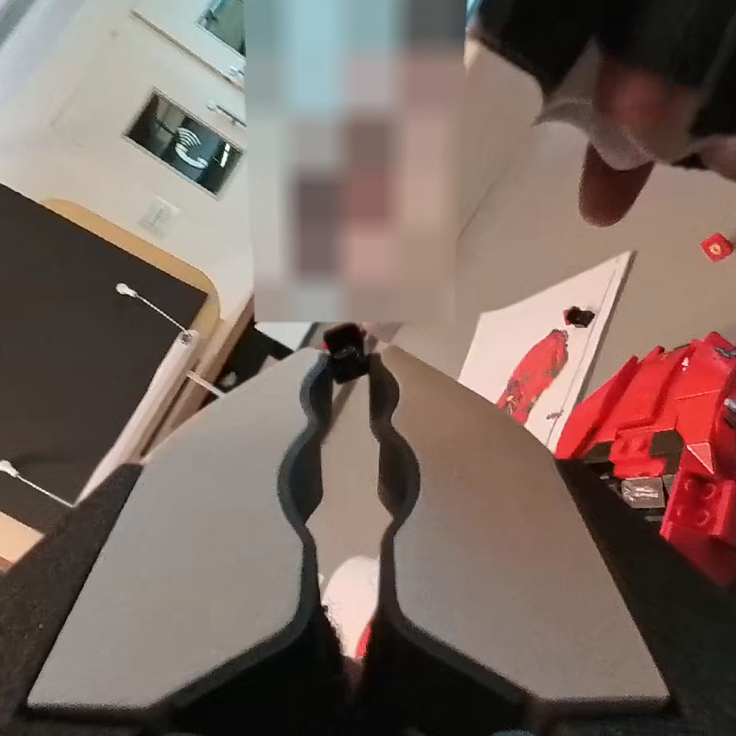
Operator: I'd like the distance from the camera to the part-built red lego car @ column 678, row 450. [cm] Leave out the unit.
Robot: 18.7
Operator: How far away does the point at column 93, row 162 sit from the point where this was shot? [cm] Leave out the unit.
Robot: 474.6
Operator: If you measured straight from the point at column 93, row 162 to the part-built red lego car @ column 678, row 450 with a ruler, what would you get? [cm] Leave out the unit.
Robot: 524.2
